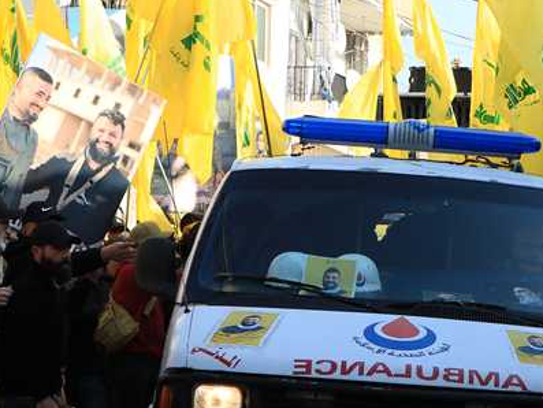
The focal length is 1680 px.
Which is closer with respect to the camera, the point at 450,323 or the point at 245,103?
the point at 450,323

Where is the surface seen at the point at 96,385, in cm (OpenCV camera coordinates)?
(-127, 131, 1224)

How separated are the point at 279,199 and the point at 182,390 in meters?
1.30

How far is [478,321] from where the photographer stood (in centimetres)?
718

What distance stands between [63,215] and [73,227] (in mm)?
191

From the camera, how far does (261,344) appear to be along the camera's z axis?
6972 mm

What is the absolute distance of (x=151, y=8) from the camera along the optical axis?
17915mm

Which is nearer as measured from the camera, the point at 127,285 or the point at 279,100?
the point at 127,285

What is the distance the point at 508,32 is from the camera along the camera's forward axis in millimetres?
14488

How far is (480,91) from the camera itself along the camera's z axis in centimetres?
2086

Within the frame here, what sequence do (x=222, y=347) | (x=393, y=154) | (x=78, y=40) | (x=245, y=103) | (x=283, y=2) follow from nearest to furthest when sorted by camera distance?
(x=222, y=347) < (x=393, y=154) < (x=78, y=40) < (x=245, y=103) < (x=283, y=2)

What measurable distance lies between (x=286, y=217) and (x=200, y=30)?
28.2 feet

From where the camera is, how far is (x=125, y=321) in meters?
11.0

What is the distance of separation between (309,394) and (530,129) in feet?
31.9

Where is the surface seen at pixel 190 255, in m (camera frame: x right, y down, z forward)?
(-0.37, 0.24, 7.83)

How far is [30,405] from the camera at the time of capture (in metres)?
8.55

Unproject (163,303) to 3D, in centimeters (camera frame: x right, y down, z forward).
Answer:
(-74, 68, 1163)

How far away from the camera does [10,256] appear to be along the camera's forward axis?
352 inches

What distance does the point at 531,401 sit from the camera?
6.81m

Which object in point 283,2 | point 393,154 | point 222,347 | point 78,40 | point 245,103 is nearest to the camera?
point 222,347

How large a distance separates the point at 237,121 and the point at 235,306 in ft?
39.9

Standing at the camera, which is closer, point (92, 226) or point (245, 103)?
point (92, 226)

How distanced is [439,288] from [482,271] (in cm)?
26
